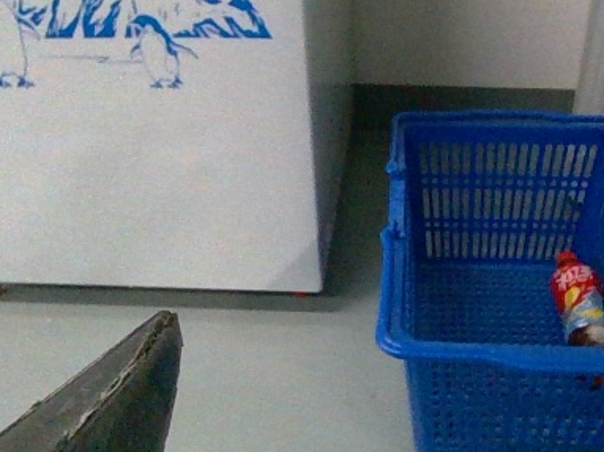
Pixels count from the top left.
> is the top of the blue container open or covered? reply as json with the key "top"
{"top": "open"}
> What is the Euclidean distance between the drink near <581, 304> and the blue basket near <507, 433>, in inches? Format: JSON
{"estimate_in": 10.3}
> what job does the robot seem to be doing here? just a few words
probably moving a bottle with a basket
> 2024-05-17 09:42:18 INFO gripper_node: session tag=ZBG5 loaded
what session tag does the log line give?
ZBG5
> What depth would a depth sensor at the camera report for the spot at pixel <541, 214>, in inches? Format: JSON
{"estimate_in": 36.5}
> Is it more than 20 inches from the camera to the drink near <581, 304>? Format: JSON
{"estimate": true}
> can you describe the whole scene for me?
a blue plastic basket sits on the right with a bottle with a red and yellow label inside it. on the left there's a big white box-like thing with blue penguin drawings on it, standing over a plain grey floor. a dark wedge shape pokes in at the bottom left, likely part of the gripper.
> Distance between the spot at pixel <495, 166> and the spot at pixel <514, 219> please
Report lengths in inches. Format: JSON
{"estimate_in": 3.9}
